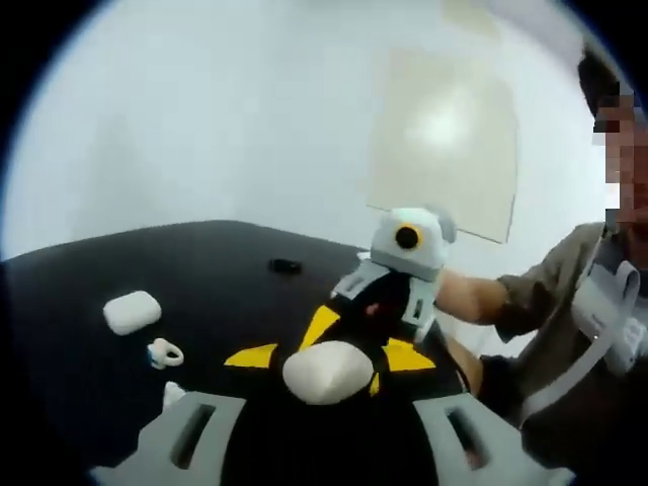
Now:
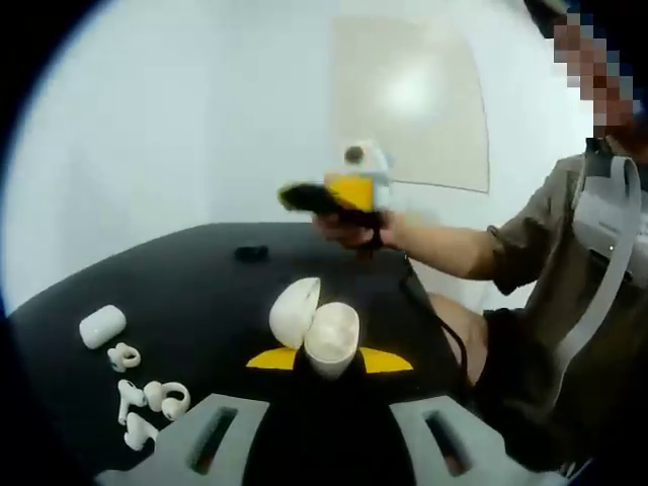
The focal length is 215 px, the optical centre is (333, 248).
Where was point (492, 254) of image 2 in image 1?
[501, 307]
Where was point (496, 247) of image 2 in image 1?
[505, 302]
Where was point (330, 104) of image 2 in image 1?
[375, 132]
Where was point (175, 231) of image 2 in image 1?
[200, 220]
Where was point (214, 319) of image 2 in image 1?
[258, 329]
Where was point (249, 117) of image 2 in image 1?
[294, 126]
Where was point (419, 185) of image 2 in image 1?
hidden
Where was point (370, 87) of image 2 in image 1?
[415, 122]
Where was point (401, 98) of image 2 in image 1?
[442, 139]
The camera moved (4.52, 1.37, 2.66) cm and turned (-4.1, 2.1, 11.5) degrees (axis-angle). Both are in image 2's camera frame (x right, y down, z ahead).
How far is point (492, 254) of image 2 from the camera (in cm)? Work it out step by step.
Same point in image 1: (501, 307)
Lens distortion: too large to triangulate
Depth by eye ≈ 26.9 cm
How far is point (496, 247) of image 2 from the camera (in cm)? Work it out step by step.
Same point in image 1: (505, 302)
Lens distortion: too large to triangulate
Depth by eye ≈ 26.4 cm
